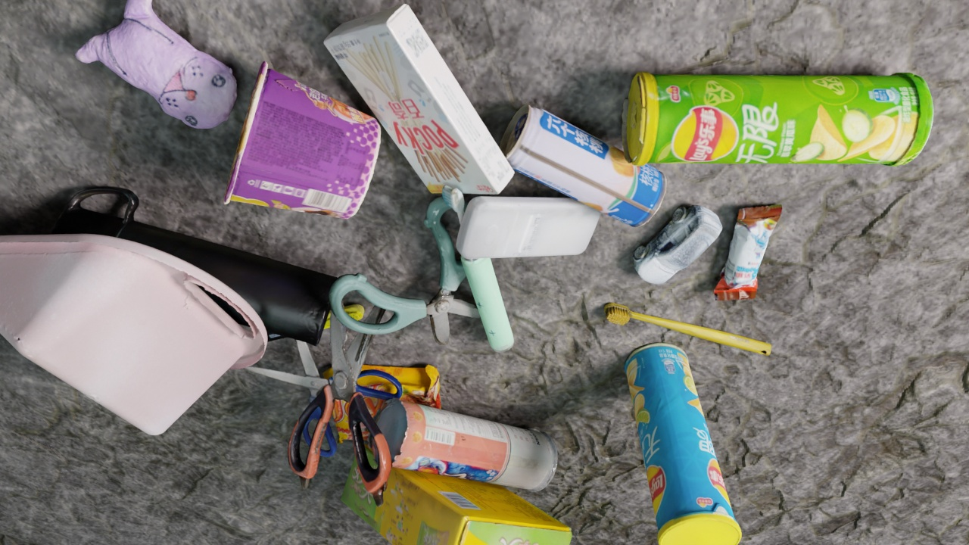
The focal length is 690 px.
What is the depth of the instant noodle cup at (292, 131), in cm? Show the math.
Edges: (265, 62), (227, 203)
Physical size parallel to the image plane ≈ 11.4 cm
Size in the image = sqrt((265 - 227)^2 + (203 - 62)^2) = 146 px
Distance from the camera = focal length * physical size / size in the image = 690 * 11.4 / 146 = 53.9 cm
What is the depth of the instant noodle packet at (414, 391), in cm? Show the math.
Edges: (332, 412), (439, 374)
Physical size parallel to the image plane ≈ 12.7 cm
Size in the image = sqrt((439 - 332)^2 + (412 - 374)^2) = 114 px
Distance from the camera = focal length * physical size / size in the image = 690 * 12.7 / 114 = 76.9 cm
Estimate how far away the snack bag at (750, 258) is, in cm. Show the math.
Edges: (762, 205), (732, 300)
Physical size parallel to the image plane ≈ 9.3 cm
Size in the image = sqrt((762 - 732)^2 + (300 - 205)^2) = 100 px
Distance from the camera = focal length * physical size / size in the image = 690 * 9.3 / 100 = 64.2 cm
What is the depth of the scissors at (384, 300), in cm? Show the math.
Edges: (330, 305), (450, 206)
Physical size parallel to the image plane ≈ 14.3 cm
Size in the image = sqrt((450 - 330)^2 + (305 - 206)^2) = 156 px
Distance from the camera = focal length * physical size / size in the image = 690 * 14.3 / 156 = 63.2 cm
